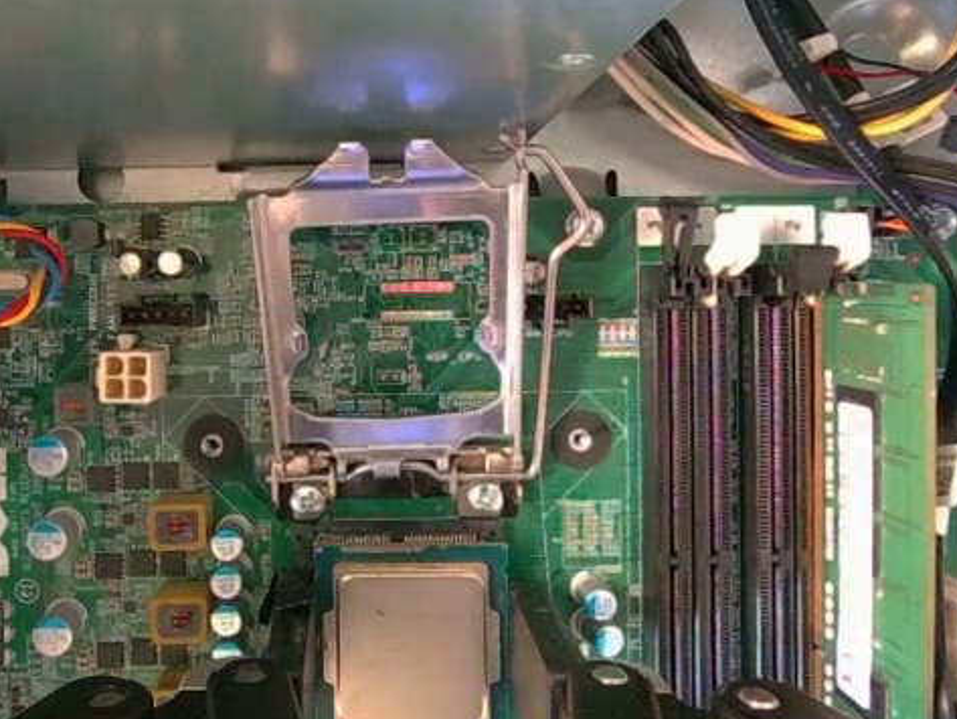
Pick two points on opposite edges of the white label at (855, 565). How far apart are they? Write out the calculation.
Real size ≈ 5.4 cm
Opposite edges: (855, 404), (855, 701)
Size in pixels = 701 - 404 = 297 px
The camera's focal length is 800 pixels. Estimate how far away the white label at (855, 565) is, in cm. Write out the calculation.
Depth = focal length * real size / size in pixels = 800 * 5.4 / 297 = 14.5 cm
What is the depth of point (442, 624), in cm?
15.1
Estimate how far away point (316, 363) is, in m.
0.17
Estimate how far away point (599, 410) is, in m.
0.17
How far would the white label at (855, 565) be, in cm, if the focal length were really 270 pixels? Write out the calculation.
Depth = focal length * real size / size in pixels = 270 * 5.4 / 297 = 4.9 cm
